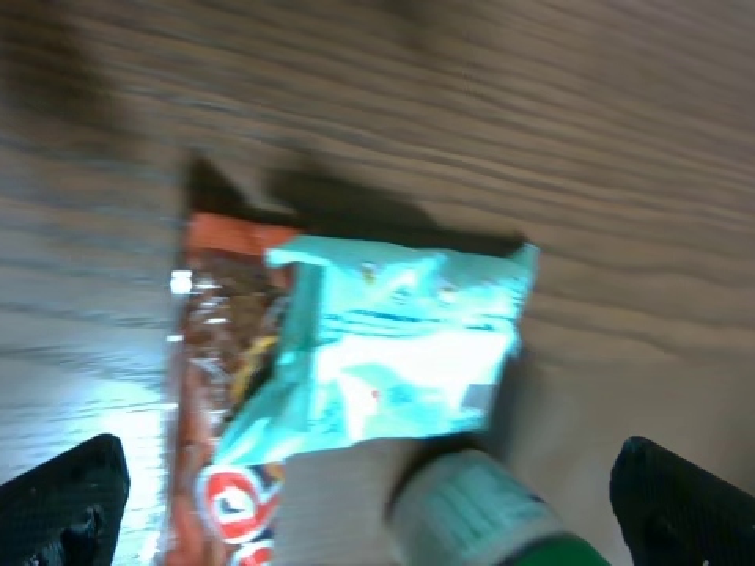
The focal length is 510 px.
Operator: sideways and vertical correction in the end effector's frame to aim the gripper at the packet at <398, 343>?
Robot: Right: 1.2 centimeters / down: 2.5 centimeters.
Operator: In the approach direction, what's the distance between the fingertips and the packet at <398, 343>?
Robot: Roughly 8.1 centimeters.
